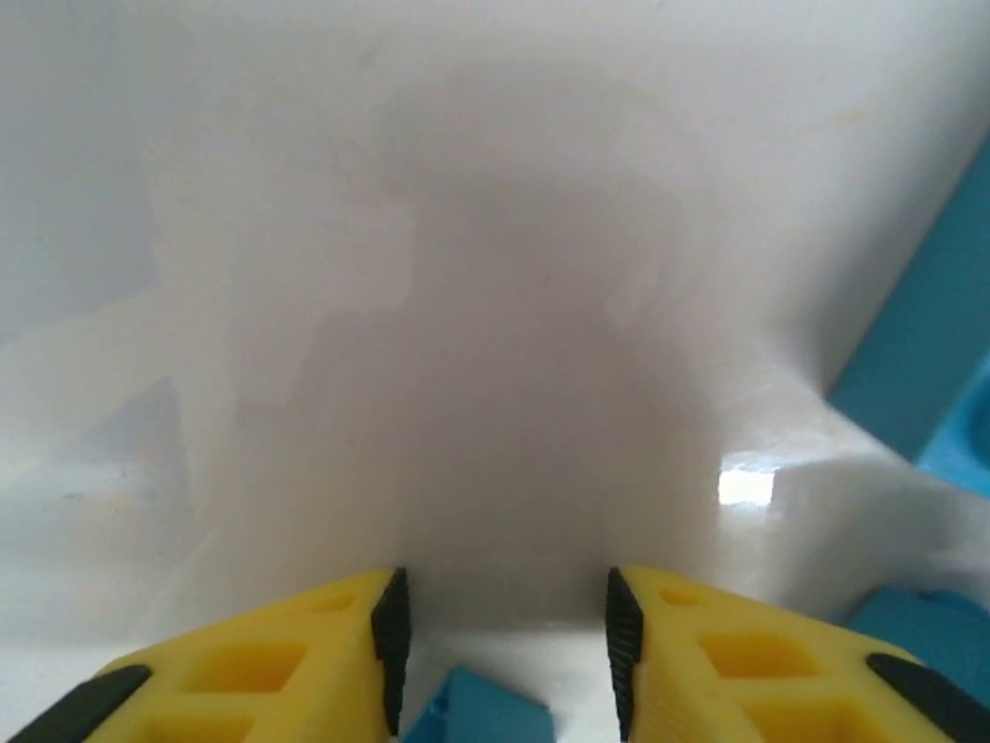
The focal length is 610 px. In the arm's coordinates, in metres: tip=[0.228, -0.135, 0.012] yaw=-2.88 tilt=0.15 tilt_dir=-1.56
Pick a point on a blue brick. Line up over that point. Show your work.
Blue brick: at (480, 714)
Going straight down, the gripper lands at: (505, 597)
Offset right in the picture ≈ -0.004 m
Offset up in the picture ≈ -0.015 m
Picture right, in the arm's axes = (cos(yaw), sin(yaw)) = (cos(-2.88), sin(-2.88)) = (-0.966, -0.259)
Picture up, in the arm's axes = (-sin(yaw), cos(yaw)) = (0.259, -0.966)
Move = offset right × picture right + offset up × picture up = -0.004 × (-0.966, -0.259) + (-0.015) × (0.259, -0.966) = (0.000, 0.016) m
Target = tip + move = (0.228, -0.135) + (0.000, 0.016) = (0.228, -0.119) m
Length of the move = √(0.000² + 0.016²) = 0.016 m
Lined up before the move (within 0.02 m)? 0.016 < 0.02, so yes
